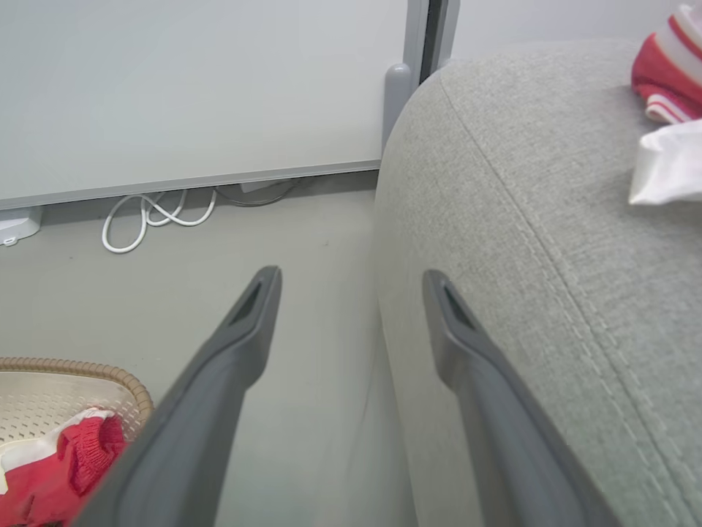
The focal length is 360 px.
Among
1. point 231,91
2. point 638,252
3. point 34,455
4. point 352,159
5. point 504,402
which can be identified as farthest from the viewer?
point 352,159

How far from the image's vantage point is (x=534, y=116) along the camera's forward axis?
0.194 metres

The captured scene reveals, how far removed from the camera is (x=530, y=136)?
18.5 cm

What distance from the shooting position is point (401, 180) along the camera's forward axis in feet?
0.878

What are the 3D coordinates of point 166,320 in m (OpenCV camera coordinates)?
(-0.268, 0.083, 0.516)

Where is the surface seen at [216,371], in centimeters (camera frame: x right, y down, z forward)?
(-2.7, 2.2, 7.2)

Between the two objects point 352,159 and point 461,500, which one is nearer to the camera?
point 461,500

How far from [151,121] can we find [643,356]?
2.035ft

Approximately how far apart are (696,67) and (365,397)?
41.0cm

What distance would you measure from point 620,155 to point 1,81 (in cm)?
68.7

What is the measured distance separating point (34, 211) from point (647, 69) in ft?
2.873

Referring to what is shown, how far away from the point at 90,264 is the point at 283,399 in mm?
416

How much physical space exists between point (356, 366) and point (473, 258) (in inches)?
12.96

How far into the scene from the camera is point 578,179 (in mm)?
156

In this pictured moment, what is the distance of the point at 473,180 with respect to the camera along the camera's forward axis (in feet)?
0.631

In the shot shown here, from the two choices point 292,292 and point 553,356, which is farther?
point 292,292

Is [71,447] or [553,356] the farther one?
[71,447]

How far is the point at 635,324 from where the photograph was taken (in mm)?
114

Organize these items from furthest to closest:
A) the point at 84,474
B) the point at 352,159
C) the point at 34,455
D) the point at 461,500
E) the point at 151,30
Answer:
the point at 352,159 > the point at 151,30 > the point at 34,455 > the point at 84,474 > the point at 461,500

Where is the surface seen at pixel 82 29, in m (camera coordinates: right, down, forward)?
(-0.335, -0.292, 0.427)

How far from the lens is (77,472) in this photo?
0.292 meters

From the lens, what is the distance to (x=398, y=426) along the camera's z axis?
41.8 cm

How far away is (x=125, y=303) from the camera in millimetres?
536
